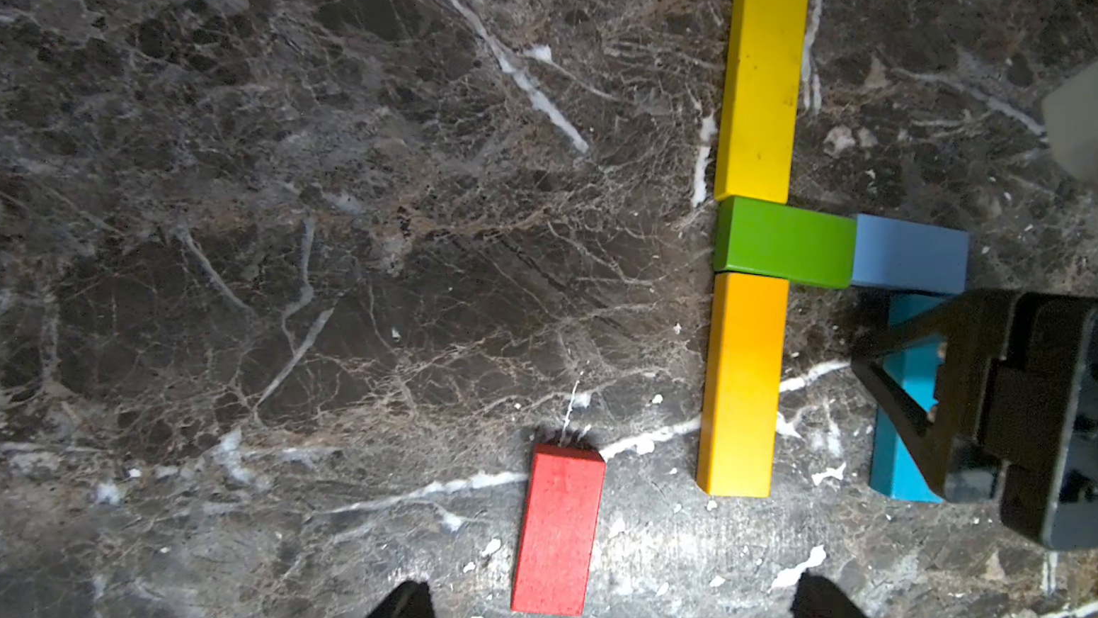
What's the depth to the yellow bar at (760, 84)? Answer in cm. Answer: Measured from the camera, the yellow bar at (760, 84) is 20.6 centimetres away.
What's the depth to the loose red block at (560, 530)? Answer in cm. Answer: Measured from the camera, the loose red block at (560, 530) is 19.4 centimetres away.
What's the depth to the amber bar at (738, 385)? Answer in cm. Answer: Measured from the camera, the amber bar at (738, 385) is 20.7 centimetres away.
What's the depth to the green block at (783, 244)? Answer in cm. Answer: Measured from the camera, the green block at (783, 244) is 20.8 centimetres away.
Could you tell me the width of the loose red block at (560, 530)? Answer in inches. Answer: Width-wise, the loose red block at (560, 530) comes in at 1.2 inches.
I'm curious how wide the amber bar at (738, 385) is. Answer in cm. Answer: In reality, the amber bar at (738, 385) is 3.2 centimetres wide.
